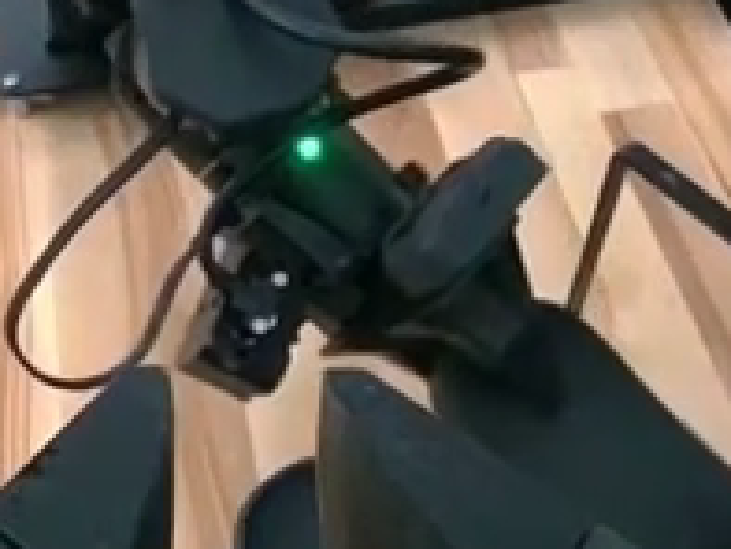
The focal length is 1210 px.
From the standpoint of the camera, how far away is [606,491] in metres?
0.472

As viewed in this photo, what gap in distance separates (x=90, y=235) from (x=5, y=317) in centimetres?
6.7

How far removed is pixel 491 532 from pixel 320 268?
36.2 cm

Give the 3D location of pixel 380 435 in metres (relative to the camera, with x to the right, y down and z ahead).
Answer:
(0.001, 0.012, 0.092)

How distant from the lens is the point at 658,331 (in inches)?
24.12

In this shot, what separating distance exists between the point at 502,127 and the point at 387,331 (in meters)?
0.259

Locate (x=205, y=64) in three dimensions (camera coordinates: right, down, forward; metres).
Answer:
(-0.056, -0.073, 0.412)

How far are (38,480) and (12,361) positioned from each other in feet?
1.761

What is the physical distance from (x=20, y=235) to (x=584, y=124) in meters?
0.317

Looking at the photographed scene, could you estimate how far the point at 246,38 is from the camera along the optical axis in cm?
41.8

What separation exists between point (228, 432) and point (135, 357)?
6.3cm

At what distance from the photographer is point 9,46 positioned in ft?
2.247

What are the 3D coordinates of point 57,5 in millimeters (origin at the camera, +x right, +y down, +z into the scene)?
(-180, -157, 680)

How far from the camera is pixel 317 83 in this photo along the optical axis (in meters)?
0.421

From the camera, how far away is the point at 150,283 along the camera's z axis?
2.035ft

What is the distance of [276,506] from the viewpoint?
472 millimetres

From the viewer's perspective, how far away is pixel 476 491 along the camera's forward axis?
0.274ft

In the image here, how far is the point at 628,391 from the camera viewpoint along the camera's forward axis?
1.658ft
